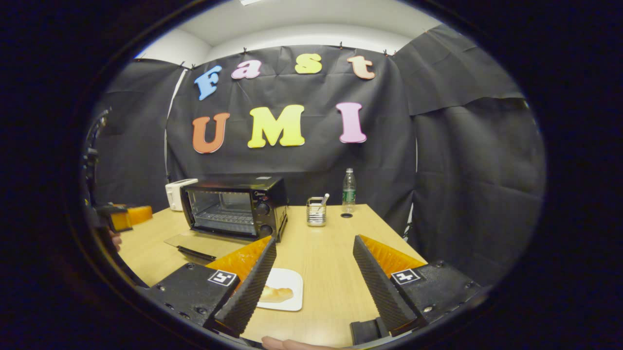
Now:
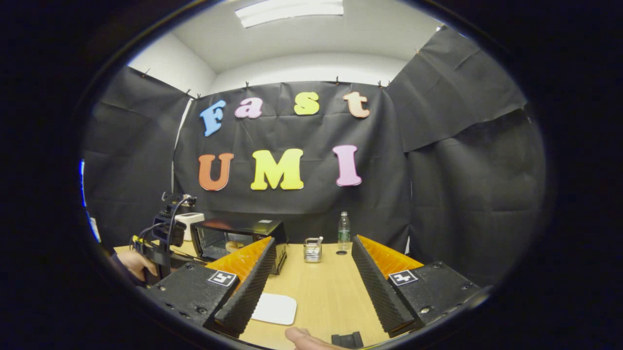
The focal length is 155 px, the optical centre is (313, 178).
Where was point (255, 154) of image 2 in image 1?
[252, 112]
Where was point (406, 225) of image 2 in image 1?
[411, 190]
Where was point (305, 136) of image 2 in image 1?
[307, 93]
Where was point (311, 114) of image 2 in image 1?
[313, 73]
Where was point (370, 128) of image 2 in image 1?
[375, 89]
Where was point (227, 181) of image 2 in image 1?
[222, 141]
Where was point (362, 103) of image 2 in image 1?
[367, 66]
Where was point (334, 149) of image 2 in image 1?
[337, 106]
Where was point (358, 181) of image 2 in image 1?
[363, 138]
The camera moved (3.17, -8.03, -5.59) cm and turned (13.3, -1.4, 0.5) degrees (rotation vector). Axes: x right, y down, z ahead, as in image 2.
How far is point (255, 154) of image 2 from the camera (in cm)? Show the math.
Match in image 1: (252, 112)
Lens distortion: too large to triangulate
Depth ≈ 105.0 cm
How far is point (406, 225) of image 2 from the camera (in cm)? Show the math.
Match in image 1: (411, 190)
Lens distortion: too large to triangulate
Depth ≈ 89.8 cm
